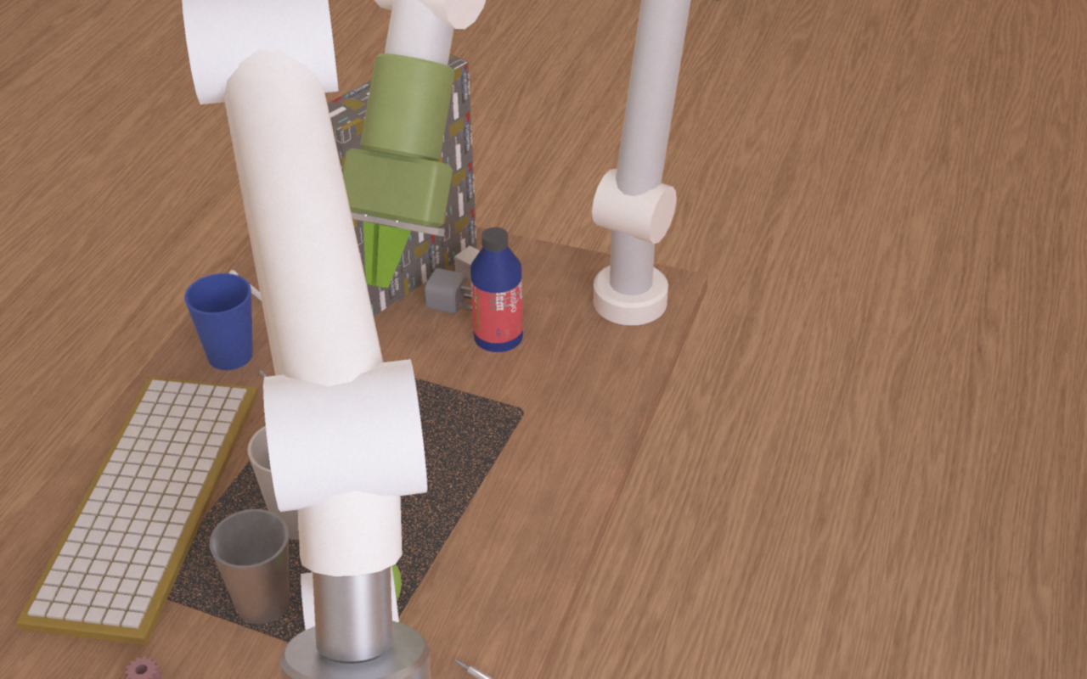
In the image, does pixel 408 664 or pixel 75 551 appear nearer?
pixel 408 664

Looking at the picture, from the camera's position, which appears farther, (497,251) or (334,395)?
(497,251)

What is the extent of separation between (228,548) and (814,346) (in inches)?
65.96

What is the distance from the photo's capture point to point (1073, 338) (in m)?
2.803

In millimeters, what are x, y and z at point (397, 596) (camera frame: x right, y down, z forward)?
(-141, 247, 1351)

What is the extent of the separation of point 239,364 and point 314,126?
91.3cm

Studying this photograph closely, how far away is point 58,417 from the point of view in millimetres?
2645

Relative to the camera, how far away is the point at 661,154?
1590mm

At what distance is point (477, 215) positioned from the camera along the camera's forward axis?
10.286ft

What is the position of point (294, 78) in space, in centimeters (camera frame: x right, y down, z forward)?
(-13.8, -14.4, 77.6)

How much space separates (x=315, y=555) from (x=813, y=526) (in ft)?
5.862

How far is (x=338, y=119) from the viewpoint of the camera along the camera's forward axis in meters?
1.551

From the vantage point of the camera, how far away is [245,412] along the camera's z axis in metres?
1.575

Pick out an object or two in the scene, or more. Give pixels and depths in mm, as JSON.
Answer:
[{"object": "bottle", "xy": [497, 294], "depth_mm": 1611}, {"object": "cup", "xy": [251, 546], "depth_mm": 1367}]

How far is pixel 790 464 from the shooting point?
2540mm

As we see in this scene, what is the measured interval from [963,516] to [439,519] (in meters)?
1.294

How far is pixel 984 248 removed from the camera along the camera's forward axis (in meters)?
3.031

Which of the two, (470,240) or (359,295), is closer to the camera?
(359,295)
